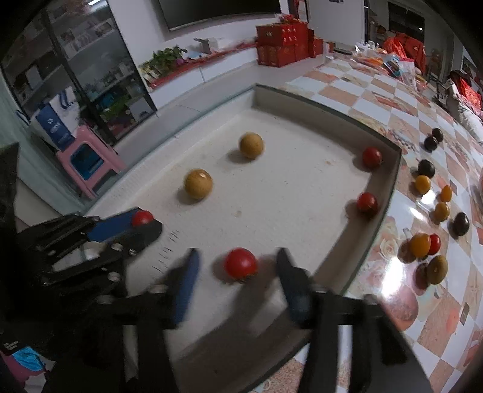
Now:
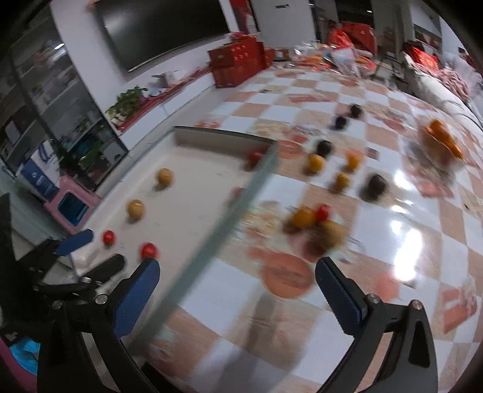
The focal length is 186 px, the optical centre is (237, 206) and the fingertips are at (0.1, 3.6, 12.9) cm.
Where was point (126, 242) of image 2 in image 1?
[179, 233]
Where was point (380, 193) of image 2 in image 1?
[463, 233]
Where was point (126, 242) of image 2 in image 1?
[180, 232]
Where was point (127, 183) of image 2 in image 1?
[182, 141]
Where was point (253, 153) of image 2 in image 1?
[371, 150]
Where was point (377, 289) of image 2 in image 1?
[447, 323]
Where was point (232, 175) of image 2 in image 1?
[344, 169]
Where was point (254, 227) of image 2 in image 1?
[377, 247]
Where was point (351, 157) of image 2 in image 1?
[444, 187]
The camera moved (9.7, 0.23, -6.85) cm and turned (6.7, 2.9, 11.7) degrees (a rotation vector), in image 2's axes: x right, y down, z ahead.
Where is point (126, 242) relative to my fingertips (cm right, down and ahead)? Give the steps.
Match in image 1: (179, 233)
Lens distortion: too large to triangulate
Depth ≈ 21.2 cm
Right of the camera ≈ -14.7 cm
Down from the camera ≈ 4.8 cm
Offset = (right, down, depth) - fingertips = (-14.7, 4.8, 21.2) - (0.1, 3.6, 12.9) = (-14.8, 1.2, 8.3) cm
Between the fingers? no
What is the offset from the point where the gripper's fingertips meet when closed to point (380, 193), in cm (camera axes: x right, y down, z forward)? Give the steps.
Match in image 1: (463, 233)
Lens distortion: too large to triangulate
Depth ≈ 16.1 cm
Right of the camera ≈ 16.0 cm
Down from the camera ≈ -1.5 cm
Offset = (right, down, depth) - fingertips = (16.0, -1.5, 16.1) - (0.1, 3.6, 12.9) = (15.9, -5.1, 3.2) cm
Between the fingers? no
